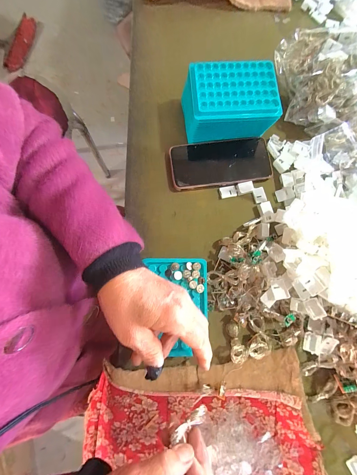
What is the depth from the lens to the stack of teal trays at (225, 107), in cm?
36.1
